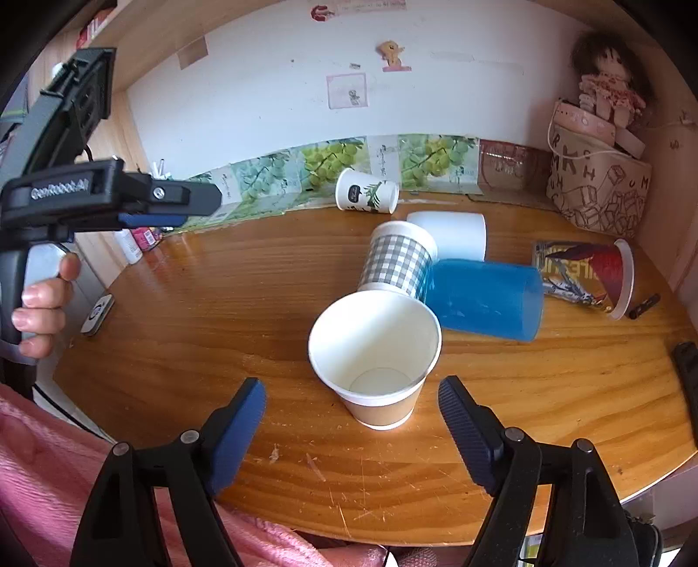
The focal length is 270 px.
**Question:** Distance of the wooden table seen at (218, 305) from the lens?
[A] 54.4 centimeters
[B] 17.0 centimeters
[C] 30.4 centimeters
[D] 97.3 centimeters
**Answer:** C

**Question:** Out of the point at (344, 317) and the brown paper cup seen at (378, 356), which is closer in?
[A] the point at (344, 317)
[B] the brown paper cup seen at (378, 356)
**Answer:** A

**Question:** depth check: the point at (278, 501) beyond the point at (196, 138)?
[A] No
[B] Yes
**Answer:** A

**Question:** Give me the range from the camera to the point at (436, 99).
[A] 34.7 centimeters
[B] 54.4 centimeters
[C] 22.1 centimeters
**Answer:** A

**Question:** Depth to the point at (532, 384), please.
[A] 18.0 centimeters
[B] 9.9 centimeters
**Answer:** A

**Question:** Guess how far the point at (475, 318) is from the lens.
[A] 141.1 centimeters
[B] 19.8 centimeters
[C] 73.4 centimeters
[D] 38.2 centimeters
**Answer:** B

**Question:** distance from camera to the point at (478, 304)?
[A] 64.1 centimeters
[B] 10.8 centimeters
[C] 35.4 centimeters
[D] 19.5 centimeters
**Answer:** D

